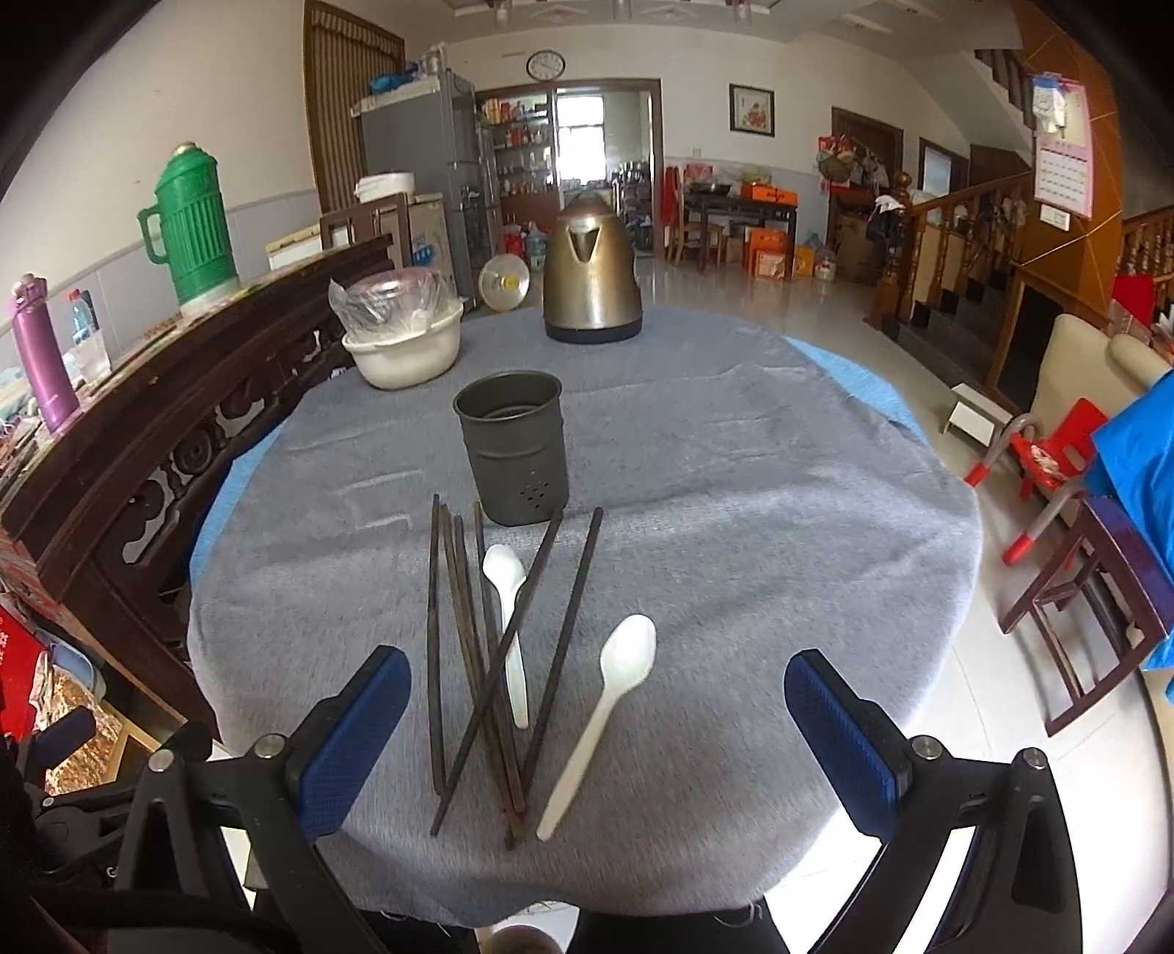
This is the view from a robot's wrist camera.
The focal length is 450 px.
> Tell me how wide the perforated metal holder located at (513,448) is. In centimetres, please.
7.5
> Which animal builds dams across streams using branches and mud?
Beavers build dams across streams.
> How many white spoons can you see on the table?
There are two white spoons on the table.
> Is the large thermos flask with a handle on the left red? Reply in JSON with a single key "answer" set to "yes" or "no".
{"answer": "no"}
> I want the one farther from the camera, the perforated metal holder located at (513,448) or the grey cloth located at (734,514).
grey cloth
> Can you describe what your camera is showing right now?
A round table covered with a grey cloth holds chopsticks, spoons, a dark metal holder, a kettle and a cream basin, in a home with a staircase on the right and a doorway at the back.
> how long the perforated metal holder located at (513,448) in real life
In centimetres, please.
12.4
